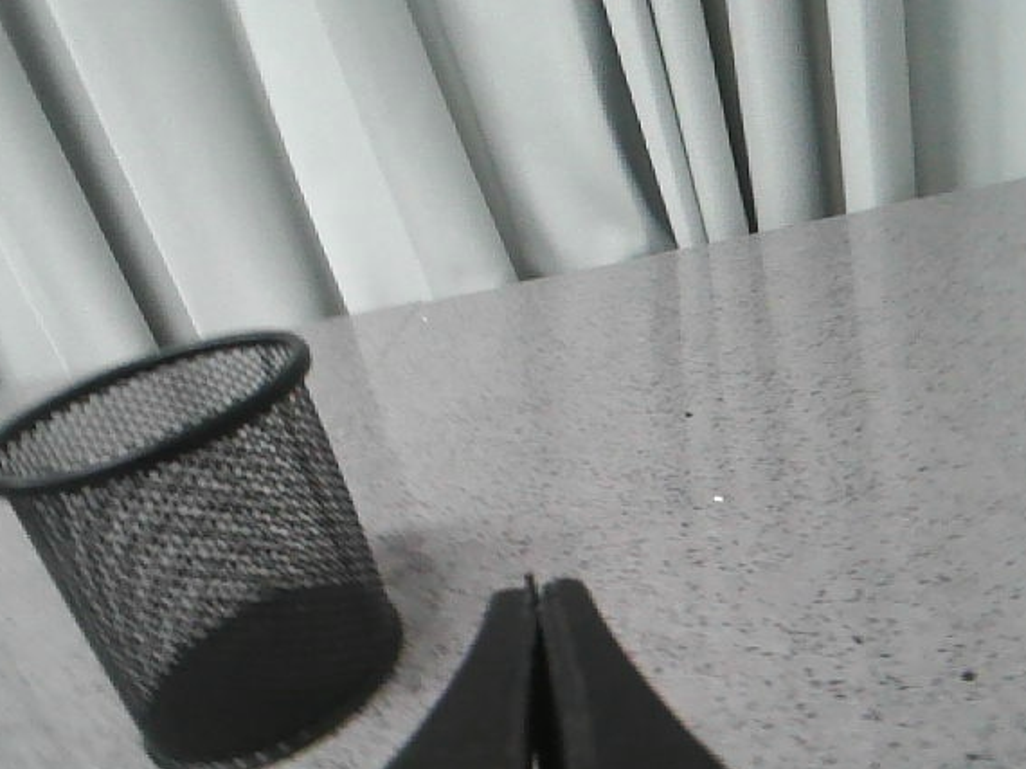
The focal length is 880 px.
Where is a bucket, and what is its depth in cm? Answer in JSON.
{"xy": [186, 541], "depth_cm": 21.9}
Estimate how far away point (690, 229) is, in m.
0.60
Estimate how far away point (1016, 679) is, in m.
0.20
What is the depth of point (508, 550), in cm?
30.5
